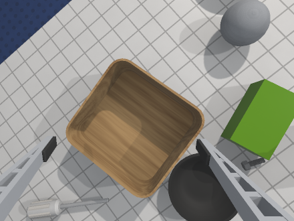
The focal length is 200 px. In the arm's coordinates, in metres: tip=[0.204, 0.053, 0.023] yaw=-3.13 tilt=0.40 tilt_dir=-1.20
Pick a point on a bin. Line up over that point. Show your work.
Bin: pixel (134, 127)
Going straight down, the gripper lands at: (140, 130)
Offset right in the picture ≈ -0.007 m
Offset up in the picture ≈ 0.003 m
Picture right, in the arm's axes = (cos(yaw), sin(yaw)) = (cos(-3.13), sin(-3.13)) = (-1.000, -0.012)
Picture up, in the arm's axes = (-sin(yaw), cos(yaw)) = (0.012, -1.000)
Move = offset right · picture right + offset up · picture up = -0.007 · (-1.000, -0.012) + 0.003 · (0.012, -1.000) = (0.007, -0.003) m
Target = tip + move = (0.204, 0.053) + (0.007, -0.003) = (0.211, 0.050) m
Length of the move = √(0.007² + (-0.003)²) = 0.008 m
Already lined up (within 0.02 m)? 0.008 < 0.02, so yes
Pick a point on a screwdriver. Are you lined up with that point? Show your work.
Screwdriver: pixel (55, 207)
Going straight down, the gripper lands at: (140, 130)
Offset right in the picture ≈ -0.102 m
Offset up in the picture ≈ -0.095 m
Picture right, in the arm's axes = (cos(yaw), sin(yaw)) = (cos(-3.13), sin(-3.13)) = (-1.000, -0.012)
Picture up, in the arm's axes = (-sin(yaw), cos(yaw)) = (0.012, -1.000)
Move = offset right · picture right + offset up · picture up = -0.102 · (-1.000, -0.012) + (-0.095) · (0.012, -1.000) = (0.101, 0.096) m
Target = tip + move = (0.204, 0.053) + (0.101, 0.096) = (0.305, 0.149) m
Length of the move = √(0.101² + 0.096²) = 0.139 m
Lined up (within 0.02 m)? 0.139 ≥ 0.02, so no
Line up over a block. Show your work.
Block: pixel (262, 118)
Going straight down, the gripper lands at: (140, 130)
Offset right in the picture ≈ 0.125 m
Offset up in the picture ≈ 0.016 m
Picture right, in the arm's axes = (cos(yaw), sin(yaw)) = (cos(-3.13), sin(-3.13)) = (-1.000, -0.012)
Picture up, in the arm's axes = (-sin(yaw), cos(yaw)) = (0.012, -1.000)
Move = offset right · picture right + offset up · picture up = 0.125 · (-1.000, -0.012) + 0.016 · (0.012, -1.000) = (-0.125, -0.018) m
Target = tip + move = (0.204, 0.053) + (-0.125, -0.018) = (0.079, 0.035) m
Length of the move = √((-0.125)² + (-0.018)²) = 0.126 m
Already lined up (within 0.02 m)? 0.126 ≥ 0.02, so no
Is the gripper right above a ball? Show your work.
Ball: pixel (245, 22)
Going straight down, the gripper lands at: (140, 130)
Offset right in the picture ≈ 0.105 m
Offset up in the picture ≈ 0.110 m
Picture right, in the arm's axes = (cos(yaw), sin(yaw)) = (cos(-3.13), sin(-3.13)) = (-1.000, -0.012)
Picture up, in the arm's axes = (-sin(yaw), cos(yaw)) = (0.012, -1.000)
Move = offset right · picture right + offset up · picture up = 0.105 · (-1.000, -0.012) + 0.110 · (0.012, -1.000) = (-0.104, -0.111) m
Target = tip + move = (0.204, 0.053) + (-0.104, -0.111) = (0.100, -0.058) m
Length of the move = √((-0.104)² + (-0.111)²) = 0.152 m
Lined up (within 0.02 m)? 0.152 ≥ 0.02, so no
